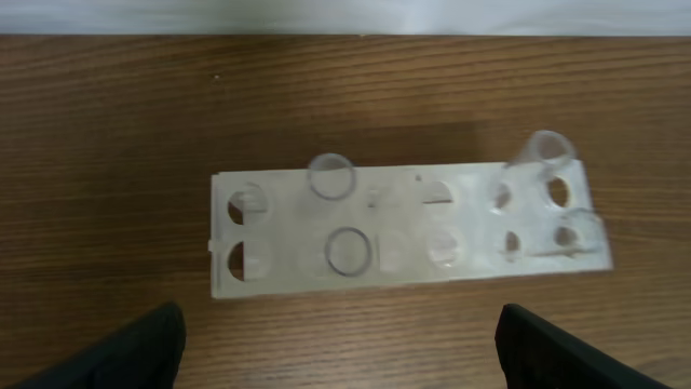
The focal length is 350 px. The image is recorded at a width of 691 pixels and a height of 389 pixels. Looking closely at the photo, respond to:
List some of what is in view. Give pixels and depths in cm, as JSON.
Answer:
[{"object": "rack", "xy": [400, 233], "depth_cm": 16.0}]

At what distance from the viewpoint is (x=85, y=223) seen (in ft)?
0.754

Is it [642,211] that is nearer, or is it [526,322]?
[526,322]

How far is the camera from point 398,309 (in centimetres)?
23.9

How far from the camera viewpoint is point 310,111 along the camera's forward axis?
263 millimetres

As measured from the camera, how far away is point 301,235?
0.155m

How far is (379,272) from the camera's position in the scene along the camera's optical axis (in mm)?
153

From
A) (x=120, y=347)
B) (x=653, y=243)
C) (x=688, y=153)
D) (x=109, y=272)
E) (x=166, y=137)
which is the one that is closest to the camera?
(x=120, y=347)

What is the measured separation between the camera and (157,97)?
10.00 inches

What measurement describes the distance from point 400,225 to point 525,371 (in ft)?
0.285

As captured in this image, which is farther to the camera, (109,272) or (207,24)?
(207,24)

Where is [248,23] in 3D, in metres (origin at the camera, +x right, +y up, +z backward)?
(-0.067, 0.130, -0.263)

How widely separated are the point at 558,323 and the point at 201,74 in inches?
12.51

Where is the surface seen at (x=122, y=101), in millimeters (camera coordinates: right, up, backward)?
(-156, 68, -251)

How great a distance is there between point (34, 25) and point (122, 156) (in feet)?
0.384

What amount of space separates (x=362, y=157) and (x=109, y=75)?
0.640 ft

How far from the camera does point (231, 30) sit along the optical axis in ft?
0.880

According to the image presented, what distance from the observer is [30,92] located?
0.246m
